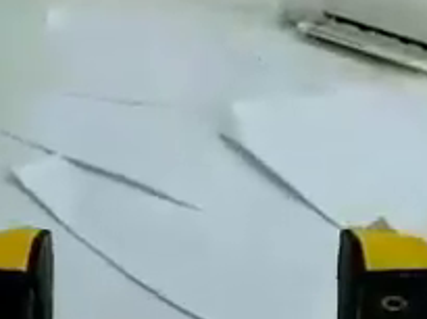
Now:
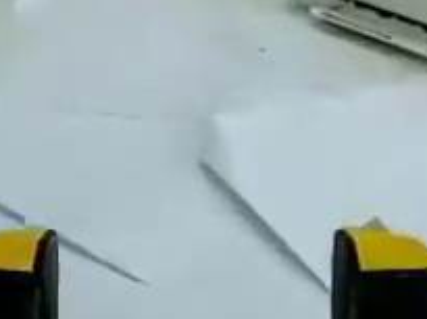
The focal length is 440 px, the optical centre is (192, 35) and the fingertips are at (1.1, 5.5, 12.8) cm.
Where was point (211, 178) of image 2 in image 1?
[231, 145]
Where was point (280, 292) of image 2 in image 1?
[290, 221]
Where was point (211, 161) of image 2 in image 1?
[230, 134]
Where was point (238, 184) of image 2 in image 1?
[253, 150]
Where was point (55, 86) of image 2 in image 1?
[94, 87]
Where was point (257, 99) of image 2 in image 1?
[257, 96]
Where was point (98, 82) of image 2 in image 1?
[127, 84]
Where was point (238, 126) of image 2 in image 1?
[248, 112]
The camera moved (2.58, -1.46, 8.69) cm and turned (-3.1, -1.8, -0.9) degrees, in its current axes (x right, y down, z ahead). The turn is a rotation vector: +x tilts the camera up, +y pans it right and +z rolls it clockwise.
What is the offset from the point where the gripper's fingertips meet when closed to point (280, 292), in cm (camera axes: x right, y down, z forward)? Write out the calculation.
Match in image 1: (290, 221)
Lens distortion: too large to triangulate
Depth by eye: about 17.9 cm
Right of the camera: about 4.1 cm
Down from the camera: about 12.1 cm
From the fingertips = (right, down, depth) - fingertips = (4.1, 12.1, 17.9) - (1.1, 5.5, 12.8) = (3.0, 6.6, 5.1) cm
Between the fingers? no
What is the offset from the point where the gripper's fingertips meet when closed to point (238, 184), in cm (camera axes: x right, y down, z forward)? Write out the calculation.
Match in image 1: (253, 150)
Lens distortion: small
With the camera's turn undone = (253, 150) rotated by (3.1, 1.8, 0.9) degrees = (265, 126)
Shift in y = 126 - 184 = -58 px
Pixels from centre = 126 - 35 = 91 px
Depth = (focal length * move down - pixels from centre * move ahead) / shift = (440 * (-1.46) - 91 * 8.69) / (-58) = (-642.4 - 790.79) / (-58) = -1433.19 / (-58) = 24.7 cm
Right of the camera: about 2.7 cm
Down from the camera: about 8.7 cm
From the fingertips = (right, down, depth) - fingertips = (2.7, 8.7, 24.7) - (1.1, 5.5, 12.8) = (1.6, 3.2, 11.9) cm
Between the fingers? no
